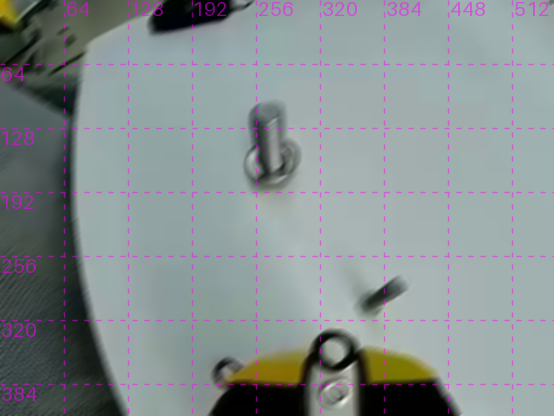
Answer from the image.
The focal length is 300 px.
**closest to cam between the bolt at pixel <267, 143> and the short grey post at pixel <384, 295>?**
short grey post

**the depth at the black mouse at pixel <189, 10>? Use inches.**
12.5

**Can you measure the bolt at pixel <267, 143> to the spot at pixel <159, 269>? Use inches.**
4.5

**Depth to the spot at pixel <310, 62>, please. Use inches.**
11.2

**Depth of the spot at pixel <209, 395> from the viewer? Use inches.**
6.5

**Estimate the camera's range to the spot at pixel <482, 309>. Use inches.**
6.8

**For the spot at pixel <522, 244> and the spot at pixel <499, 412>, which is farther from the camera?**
spot at pixel <522, 244>

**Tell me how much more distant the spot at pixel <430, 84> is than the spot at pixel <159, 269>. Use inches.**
2.5

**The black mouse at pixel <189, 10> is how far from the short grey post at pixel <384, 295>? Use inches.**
15.1

